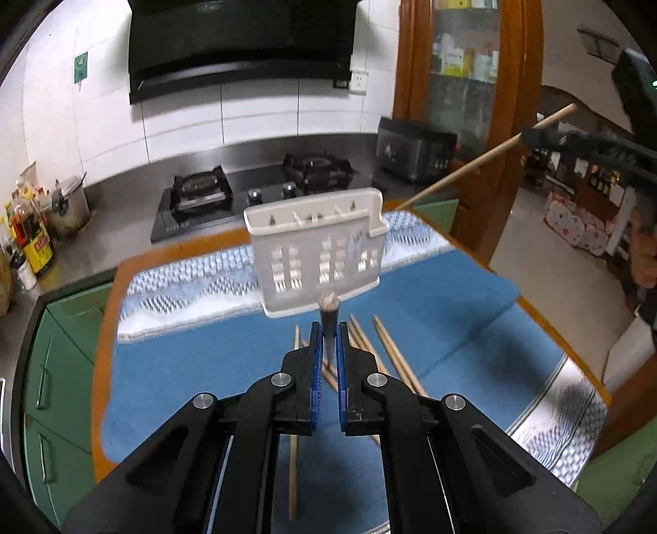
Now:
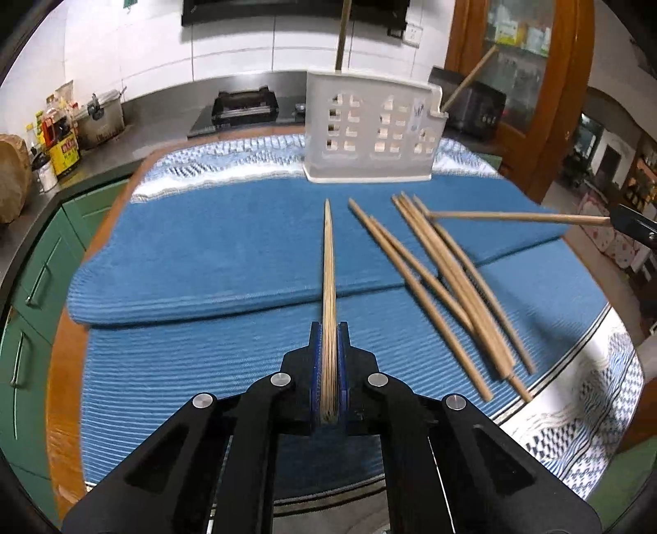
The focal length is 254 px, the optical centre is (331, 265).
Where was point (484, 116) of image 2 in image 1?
[436, 163]
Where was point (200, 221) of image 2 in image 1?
[184, 372]
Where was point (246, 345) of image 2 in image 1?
hidden
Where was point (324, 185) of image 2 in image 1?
[280, 320]
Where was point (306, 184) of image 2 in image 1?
[264, 319]
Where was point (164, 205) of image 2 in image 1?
[148, 349]
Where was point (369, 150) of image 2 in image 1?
[315, 283]
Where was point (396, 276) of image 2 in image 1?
hidden
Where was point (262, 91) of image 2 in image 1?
[215, 173]
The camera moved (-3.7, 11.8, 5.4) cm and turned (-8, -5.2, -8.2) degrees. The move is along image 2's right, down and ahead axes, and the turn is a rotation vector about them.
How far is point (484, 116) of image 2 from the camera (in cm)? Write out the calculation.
Match in image 1: (436, 163)
Lens distortion: too large to triangulate
Depth ≈ 68.3 cm
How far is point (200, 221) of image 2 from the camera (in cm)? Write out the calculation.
Match in image 1: (184, 372)
Lens distortion: too large to triangulate
Depth ≈ 24.2 cm
